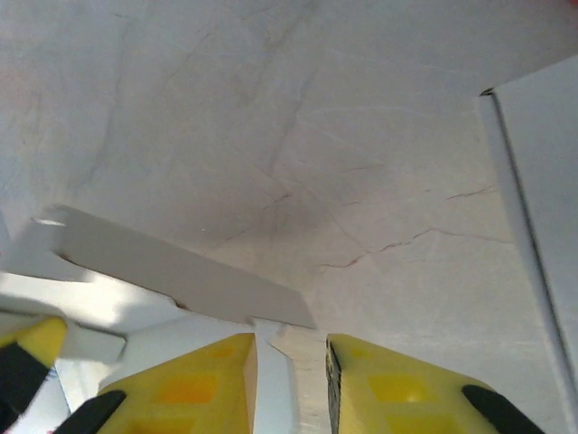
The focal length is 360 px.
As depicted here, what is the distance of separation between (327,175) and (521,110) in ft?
0.316

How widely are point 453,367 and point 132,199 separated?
0.280 m

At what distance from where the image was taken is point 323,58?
0.173 meters

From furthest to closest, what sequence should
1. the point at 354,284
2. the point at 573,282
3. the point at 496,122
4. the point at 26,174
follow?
the point at 26,174
the point at 354,284
the point at 496,122
the point at 573,282

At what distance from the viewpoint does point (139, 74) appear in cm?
27.0

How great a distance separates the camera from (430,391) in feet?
0.210

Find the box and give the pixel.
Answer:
(163, 262)

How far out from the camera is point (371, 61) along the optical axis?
159mm

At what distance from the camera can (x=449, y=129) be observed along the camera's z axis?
0.146m

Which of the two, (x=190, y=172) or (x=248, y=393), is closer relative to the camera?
(x=248, y=393)

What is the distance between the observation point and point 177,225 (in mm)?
284

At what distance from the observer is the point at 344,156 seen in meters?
0.179

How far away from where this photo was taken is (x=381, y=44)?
15.5cm

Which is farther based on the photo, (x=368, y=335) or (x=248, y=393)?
(x=368, y=335)

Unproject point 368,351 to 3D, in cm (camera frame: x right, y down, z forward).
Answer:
(1.8, 2.9, 7.8)

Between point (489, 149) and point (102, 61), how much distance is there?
0.303 metres

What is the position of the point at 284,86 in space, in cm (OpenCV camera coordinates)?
(0.0, -7.1, 19.1)

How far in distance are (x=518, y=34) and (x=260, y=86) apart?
0.124 metres
